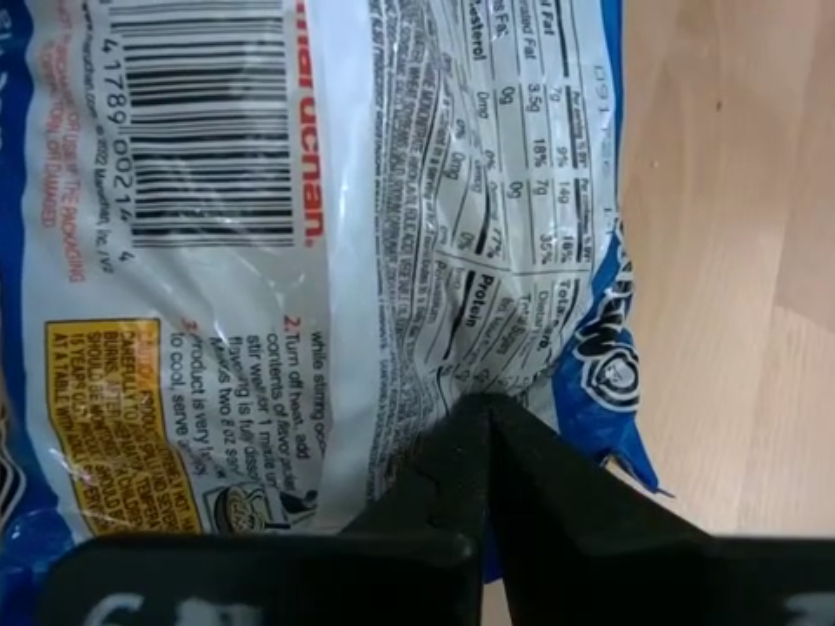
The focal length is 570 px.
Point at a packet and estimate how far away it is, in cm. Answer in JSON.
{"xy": [303, 176], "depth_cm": 8.6}
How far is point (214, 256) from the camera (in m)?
0.084
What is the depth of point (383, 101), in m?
0.090
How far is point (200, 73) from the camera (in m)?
0.082
